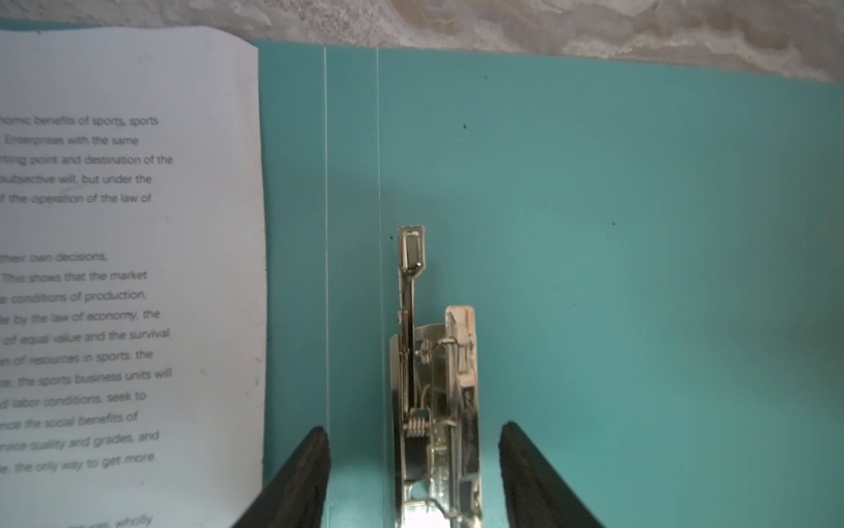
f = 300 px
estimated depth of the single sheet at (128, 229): 105 mm
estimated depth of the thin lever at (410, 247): 108 mm
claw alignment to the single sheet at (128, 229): left 100 mm, up 53 mm
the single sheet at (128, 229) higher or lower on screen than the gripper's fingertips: higher
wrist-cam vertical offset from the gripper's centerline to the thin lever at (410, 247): up 46 mm
